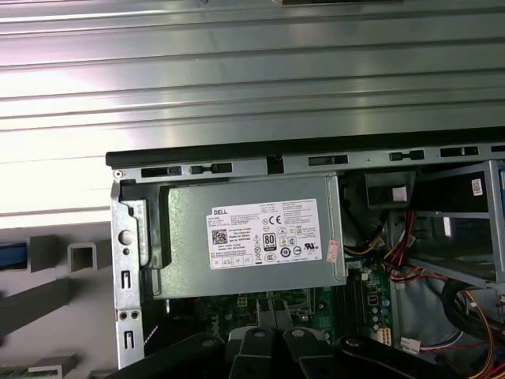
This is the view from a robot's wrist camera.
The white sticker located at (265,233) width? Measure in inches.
Around 1.6 inches
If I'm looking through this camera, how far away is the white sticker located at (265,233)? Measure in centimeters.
Around 21.6 centimeters
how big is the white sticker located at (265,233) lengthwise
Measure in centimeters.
Around 7.7 centimeters
